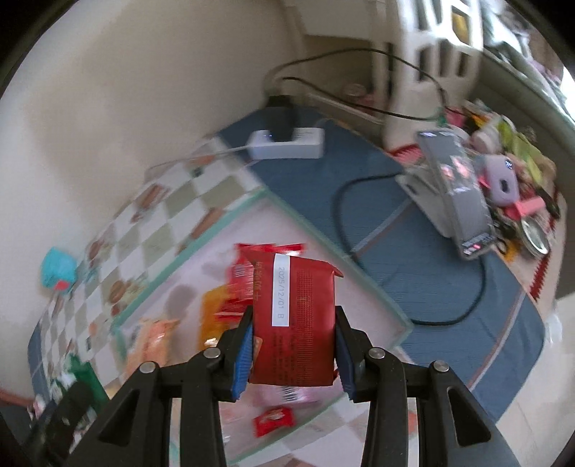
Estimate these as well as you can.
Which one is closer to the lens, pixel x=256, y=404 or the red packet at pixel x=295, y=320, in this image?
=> red packet at pixel x=295, y=320
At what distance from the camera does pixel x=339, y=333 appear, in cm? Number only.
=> 9.3
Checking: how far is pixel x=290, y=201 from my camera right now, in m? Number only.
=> 0.293
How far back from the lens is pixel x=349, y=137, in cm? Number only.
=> 33.3
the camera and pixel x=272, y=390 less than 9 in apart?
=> yes
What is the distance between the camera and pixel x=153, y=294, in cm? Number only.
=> 25.4
